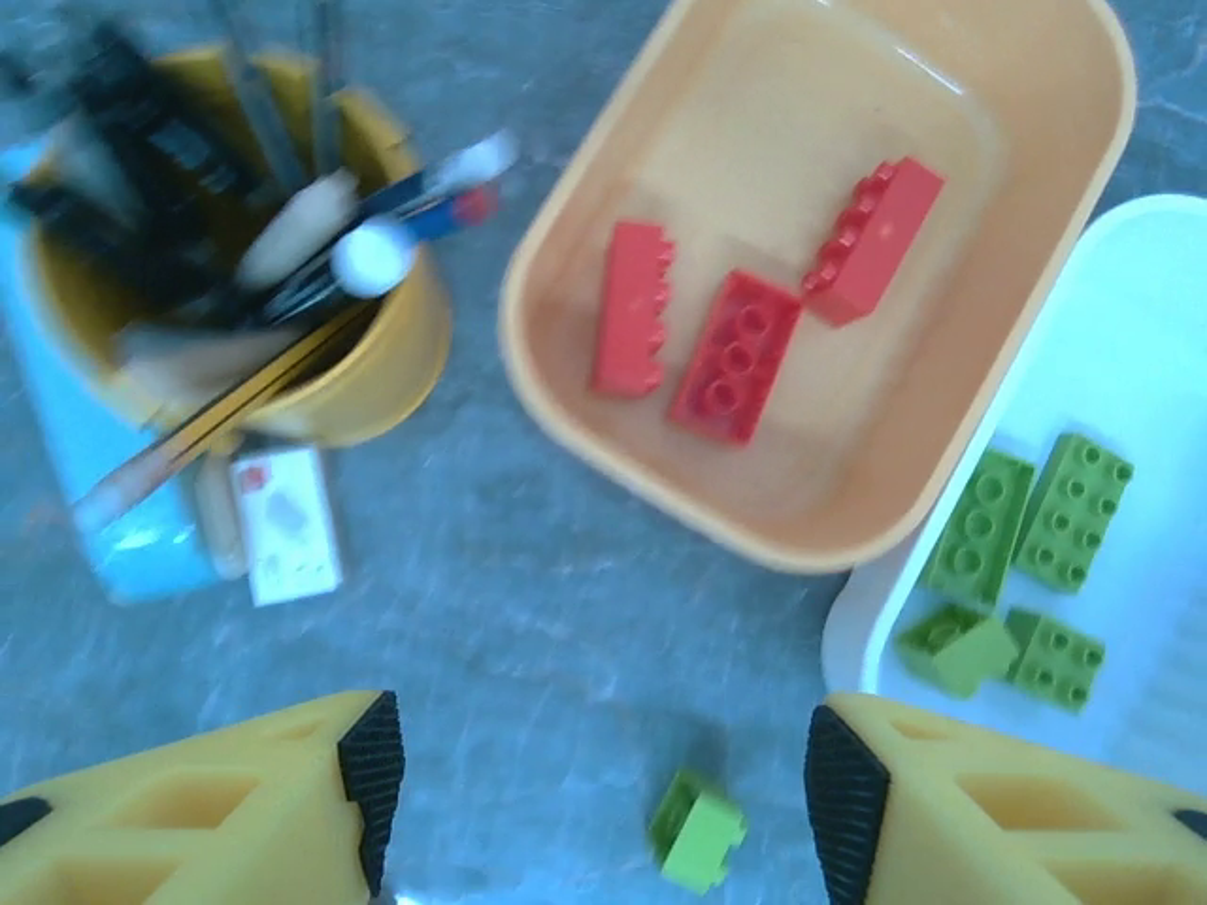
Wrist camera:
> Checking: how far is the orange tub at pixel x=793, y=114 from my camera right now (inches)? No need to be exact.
12 in.
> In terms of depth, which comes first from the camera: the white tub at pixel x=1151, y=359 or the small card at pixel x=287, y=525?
The small card.
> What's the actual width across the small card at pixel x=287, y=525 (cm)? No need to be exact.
3 cm.
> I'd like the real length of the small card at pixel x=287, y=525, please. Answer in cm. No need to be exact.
6 cm.
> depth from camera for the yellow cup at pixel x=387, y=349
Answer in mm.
203 mm.
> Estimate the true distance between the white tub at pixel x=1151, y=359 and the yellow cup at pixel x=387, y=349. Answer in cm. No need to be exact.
33 cm.
